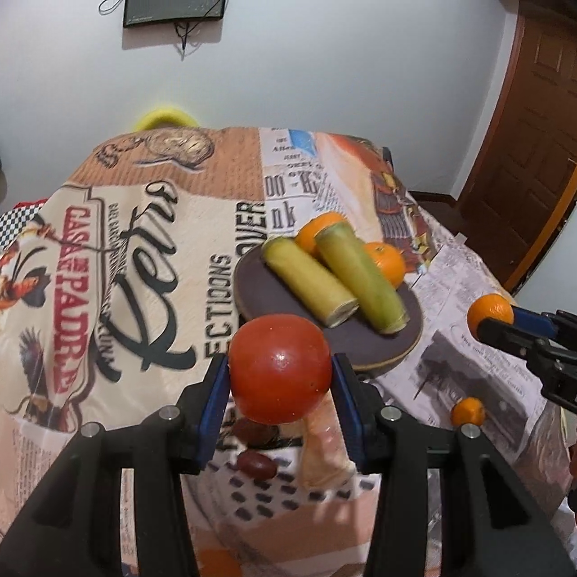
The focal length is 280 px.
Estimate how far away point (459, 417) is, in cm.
19.0
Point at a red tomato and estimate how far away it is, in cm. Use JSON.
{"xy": [279, 356], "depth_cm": 10.2}
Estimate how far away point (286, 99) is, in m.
1.063
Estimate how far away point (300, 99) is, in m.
1.080
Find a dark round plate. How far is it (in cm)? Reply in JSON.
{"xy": [259, 291], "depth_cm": 25.6}
